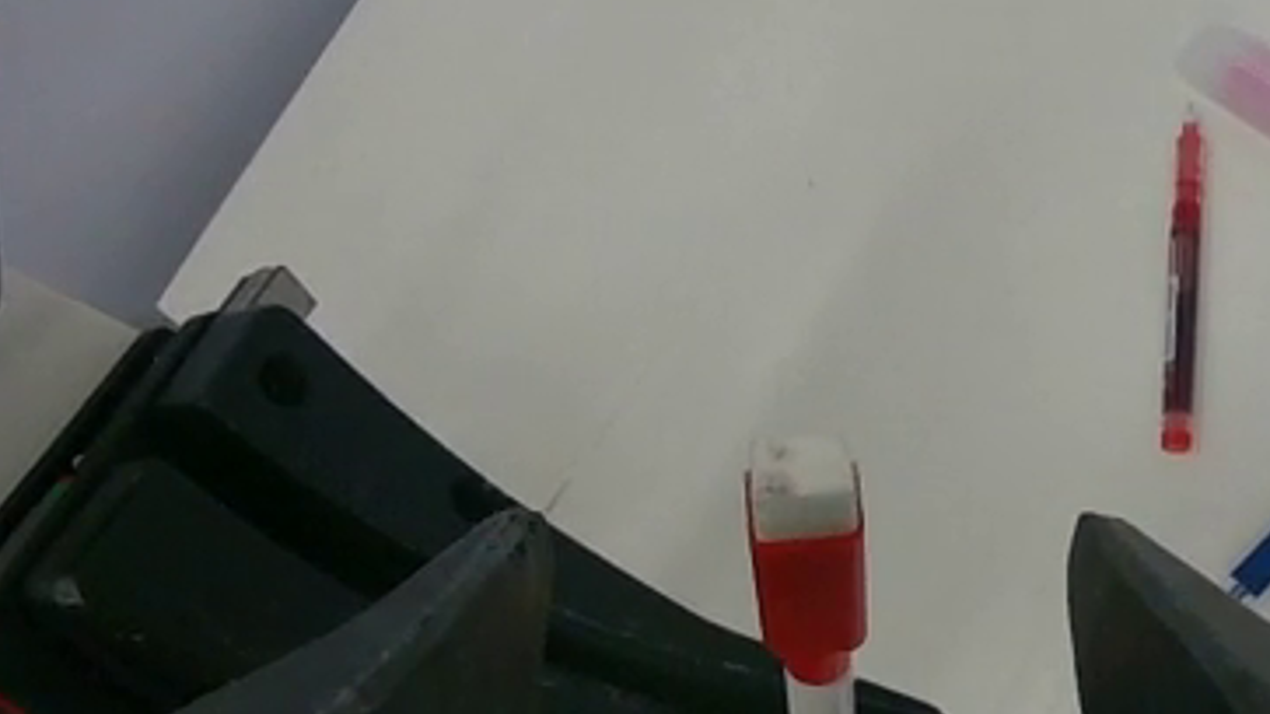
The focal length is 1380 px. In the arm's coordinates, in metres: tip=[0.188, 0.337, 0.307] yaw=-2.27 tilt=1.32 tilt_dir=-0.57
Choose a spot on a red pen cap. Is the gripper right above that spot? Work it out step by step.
Red pen cap: at (802, 488)
Where the gripper would land: (806, 550)
Error right in the picture ≈ -0.001 m
Error up in the picture ≈ 0.007 m
Picture right, in the arm's axes = (cos(yaw), sin(yaw)) = (cos(-2.27), sin(-2.27)) = (-0.644, -0.765)
Picture up, in the arm's axes = (-sin(yaw), cos(yaw)) = (0.765, -0.644)
Move = error right * picture right + error up * picture up = -0.001 * (-0.644, -0.765) + 0.007 * (0.765, -0.644) = (0.006, -0.004) m
Target = tip + move = (0.188, 0.337) + (0.006, -0.004) = (0.194, 0.333) m
Distance to move = sqrt(0.006^2 + (-0.004)^2) = 0.007 m
Lined up (within 0.02 m)? 0.007 < 0.02, so yes
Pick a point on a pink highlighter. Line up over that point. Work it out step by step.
Pink highlighter: at (1233, 68)
Where the gripper would land: (806, 550)
Error right in the picture ≈ 0.021 m
Error up in the picture ≈ 0.238 m
Picture right, in the arm's axes = (cos(yaw), sin(yaw)) = (cos(-2.27), sin(-2.27)) = (-0.644, -0.765)
Picture up, in the arm's axes = (-sin(yaw), cos(yaw)) = (0.765, -0.644)
Move = error right * picture right + error up * picture up = 0.021 * (-0.644, -0.765) + 0.238 * (0.765, -0.644) = (0.169, -0.169) m
Target = tip + move = (0.188, 0.337) + (0.169, -0.169) = (0.357, 0.168) m
Distance to move = sqrt(0.169^2 + (-0.169)^2) = 0.239 m
Lined up already (within 0.02 m)? 0.239 >= 0.02, so no
